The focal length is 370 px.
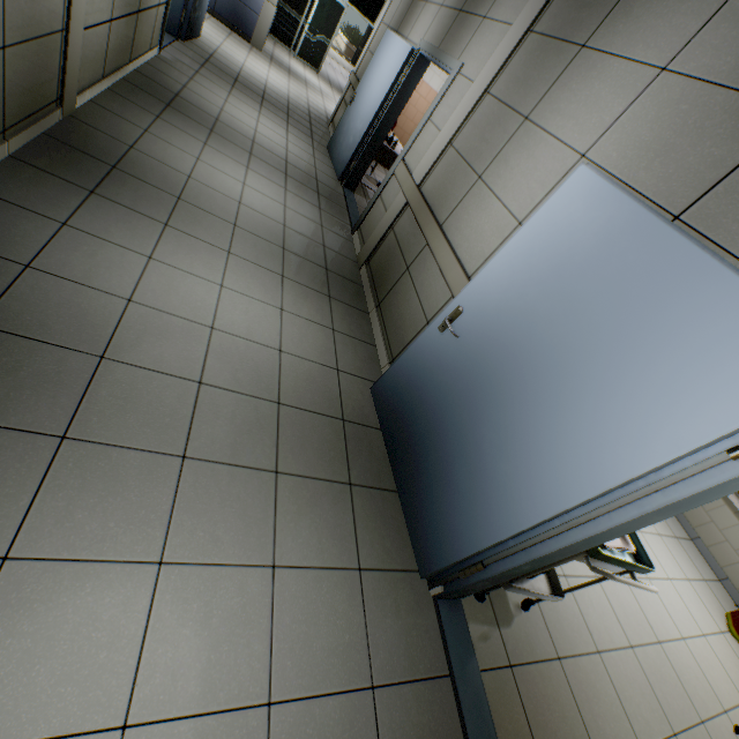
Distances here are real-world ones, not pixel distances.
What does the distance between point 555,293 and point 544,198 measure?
0.89m

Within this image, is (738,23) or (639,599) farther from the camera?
(639,599)

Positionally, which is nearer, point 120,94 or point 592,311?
point 592,311

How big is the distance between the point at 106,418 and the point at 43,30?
269 centimetres

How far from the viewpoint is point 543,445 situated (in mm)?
1768

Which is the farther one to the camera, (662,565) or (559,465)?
(662,565)

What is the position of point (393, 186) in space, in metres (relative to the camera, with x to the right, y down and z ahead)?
(0.29, -2.21, 4.46)

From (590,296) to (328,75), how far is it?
16303mm

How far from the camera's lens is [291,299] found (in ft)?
10.8

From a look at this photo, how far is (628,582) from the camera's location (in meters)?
1.82

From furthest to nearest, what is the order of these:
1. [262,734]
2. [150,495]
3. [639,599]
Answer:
1. [639,599]
2. [150,495]
3. [262,734]

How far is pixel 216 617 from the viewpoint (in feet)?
5.07

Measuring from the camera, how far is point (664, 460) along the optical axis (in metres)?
1.38

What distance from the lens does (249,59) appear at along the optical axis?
827 cm

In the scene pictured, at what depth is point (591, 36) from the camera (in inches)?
96.9

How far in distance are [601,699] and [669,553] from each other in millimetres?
2837

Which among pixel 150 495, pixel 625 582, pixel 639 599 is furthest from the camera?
pixel 639 599

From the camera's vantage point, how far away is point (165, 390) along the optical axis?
206 centimetres

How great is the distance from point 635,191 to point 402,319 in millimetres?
1899

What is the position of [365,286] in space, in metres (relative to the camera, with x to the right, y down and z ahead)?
(-0.05, -0.95, 4.23)

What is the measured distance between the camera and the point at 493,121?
311 cm

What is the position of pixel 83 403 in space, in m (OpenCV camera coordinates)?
(-1.37, 0.16, 1.78)

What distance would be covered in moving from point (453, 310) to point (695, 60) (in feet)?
5.50
